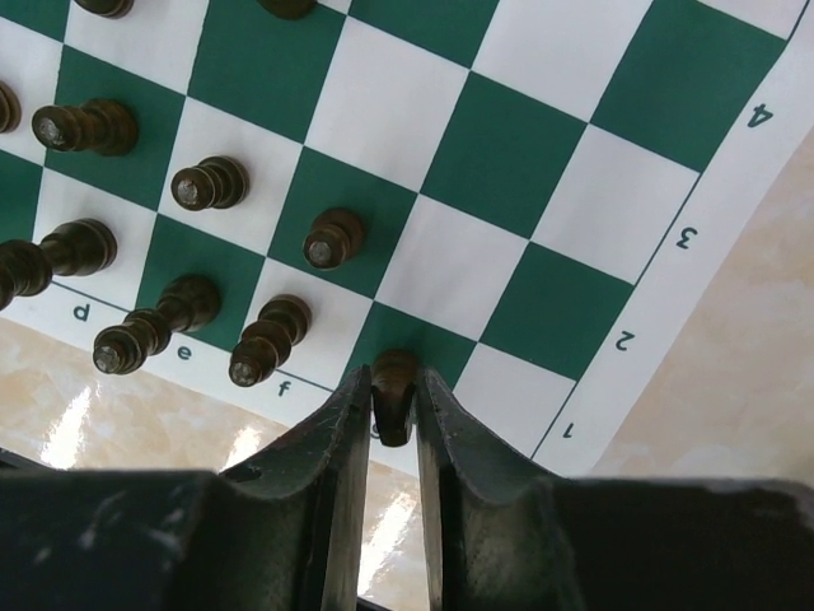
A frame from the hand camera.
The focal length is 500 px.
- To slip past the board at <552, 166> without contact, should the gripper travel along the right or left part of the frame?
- left
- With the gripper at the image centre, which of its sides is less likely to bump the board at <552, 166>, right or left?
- left
